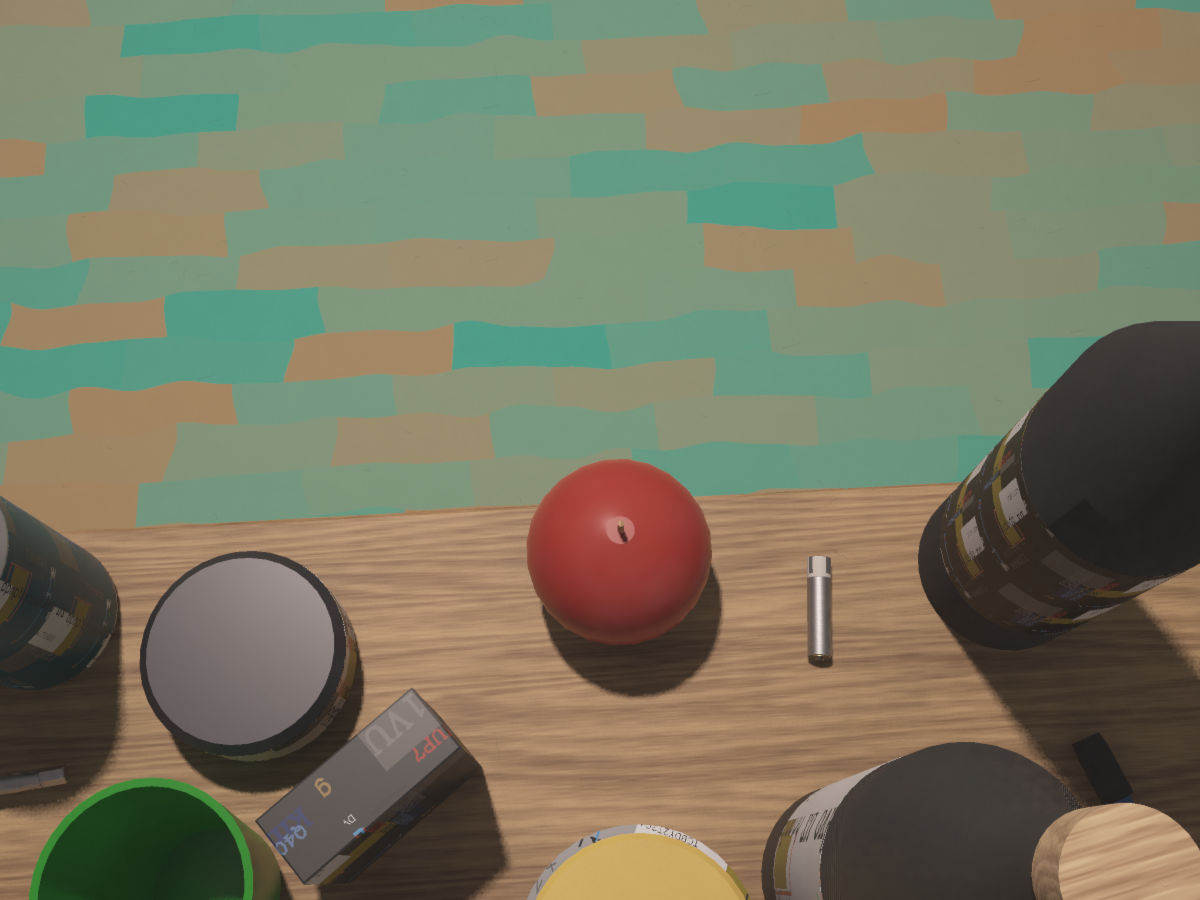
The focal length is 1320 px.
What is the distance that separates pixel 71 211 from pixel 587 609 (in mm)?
1114

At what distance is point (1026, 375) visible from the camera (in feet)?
4.51

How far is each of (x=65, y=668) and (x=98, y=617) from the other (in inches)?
0.97

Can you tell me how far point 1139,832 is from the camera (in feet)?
0.87

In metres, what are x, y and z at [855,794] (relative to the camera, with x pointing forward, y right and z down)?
(0.394, 0.076, 0.103)

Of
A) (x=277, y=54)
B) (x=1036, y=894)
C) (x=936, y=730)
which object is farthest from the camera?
(x=277, y=54)

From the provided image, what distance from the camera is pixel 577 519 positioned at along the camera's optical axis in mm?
524

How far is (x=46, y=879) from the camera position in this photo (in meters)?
0.46

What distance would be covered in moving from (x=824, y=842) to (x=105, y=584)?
0.33m

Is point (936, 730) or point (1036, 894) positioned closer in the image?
point (1036, 894)

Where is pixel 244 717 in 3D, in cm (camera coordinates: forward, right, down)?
(53.3, -14.4, 10.8)

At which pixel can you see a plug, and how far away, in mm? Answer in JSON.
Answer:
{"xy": [1103, 770], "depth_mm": 553}

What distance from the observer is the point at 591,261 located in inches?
55.59

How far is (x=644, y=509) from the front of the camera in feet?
1.72

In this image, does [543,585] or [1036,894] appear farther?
[543,585]

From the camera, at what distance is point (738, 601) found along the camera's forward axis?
0.58 metres

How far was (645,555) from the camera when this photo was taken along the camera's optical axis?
0.52m

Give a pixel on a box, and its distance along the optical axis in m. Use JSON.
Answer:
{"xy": [368, 793], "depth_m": 0.469}

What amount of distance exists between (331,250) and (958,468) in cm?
69.7
